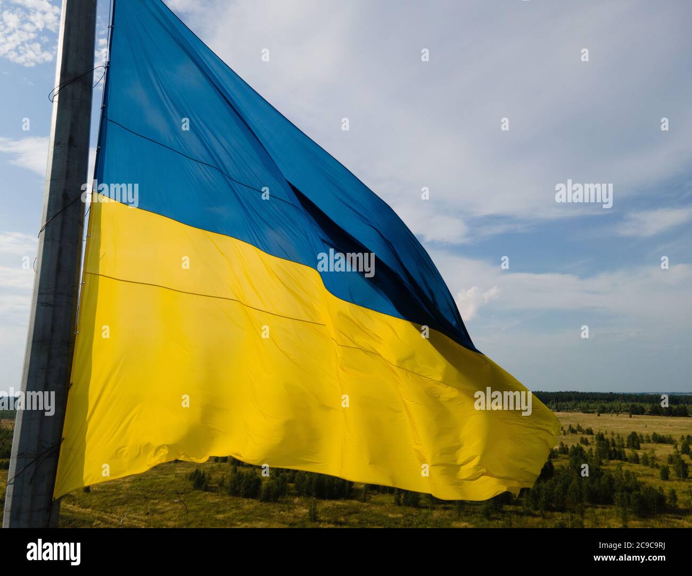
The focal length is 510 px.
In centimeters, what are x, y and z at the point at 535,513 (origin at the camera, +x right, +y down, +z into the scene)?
(914, 1089, 2470)

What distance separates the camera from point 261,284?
594 cm

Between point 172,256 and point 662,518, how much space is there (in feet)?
89.5

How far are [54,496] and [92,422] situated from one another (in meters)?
0.65

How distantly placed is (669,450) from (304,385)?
5289 centimetres

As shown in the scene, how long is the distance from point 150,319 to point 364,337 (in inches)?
93.2

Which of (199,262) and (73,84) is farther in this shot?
(199,262)

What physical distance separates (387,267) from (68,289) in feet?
11.4

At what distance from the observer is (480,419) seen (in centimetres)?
570

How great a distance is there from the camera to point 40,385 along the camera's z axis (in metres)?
4.23

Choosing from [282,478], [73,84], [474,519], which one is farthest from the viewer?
[282,478]

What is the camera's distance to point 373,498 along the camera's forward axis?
89.0 ft

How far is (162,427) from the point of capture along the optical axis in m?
5.02

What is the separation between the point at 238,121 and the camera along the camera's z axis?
611 cm

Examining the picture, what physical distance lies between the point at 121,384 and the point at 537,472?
451 cm

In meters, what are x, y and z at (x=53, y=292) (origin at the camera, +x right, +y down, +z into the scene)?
(-2.48, 0.04, 4.33)

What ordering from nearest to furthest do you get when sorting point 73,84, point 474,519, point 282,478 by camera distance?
point 73,84, point 474,519, point 282,478

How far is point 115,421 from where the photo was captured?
4773 mm

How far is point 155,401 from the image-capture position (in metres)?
5.07

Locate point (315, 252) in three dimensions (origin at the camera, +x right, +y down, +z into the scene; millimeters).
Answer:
(-372, -430, 6215)

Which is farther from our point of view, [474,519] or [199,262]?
[474,519]

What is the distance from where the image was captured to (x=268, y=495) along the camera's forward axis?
85.8 feet

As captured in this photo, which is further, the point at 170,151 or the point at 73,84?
the point at 170,151
